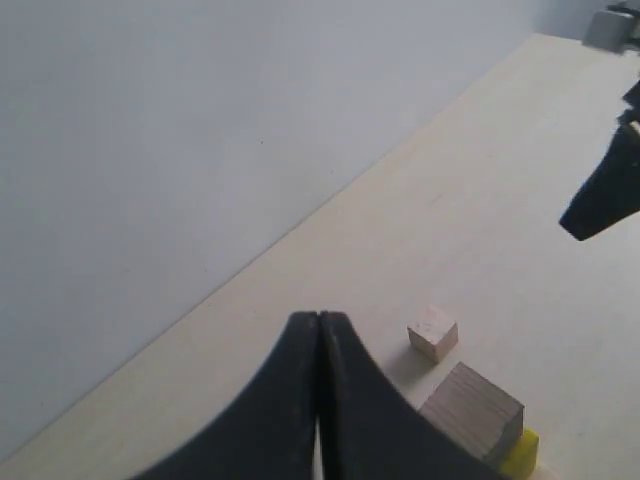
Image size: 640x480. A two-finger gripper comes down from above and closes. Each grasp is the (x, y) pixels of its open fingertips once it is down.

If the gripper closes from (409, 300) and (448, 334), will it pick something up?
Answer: No

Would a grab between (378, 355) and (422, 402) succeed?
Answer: No

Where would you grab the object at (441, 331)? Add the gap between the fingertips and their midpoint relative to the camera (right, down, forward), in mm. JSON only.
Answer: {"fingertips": [[410, 361], [458, 316]], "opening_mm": 80, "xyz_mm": [134, 139, 569]}

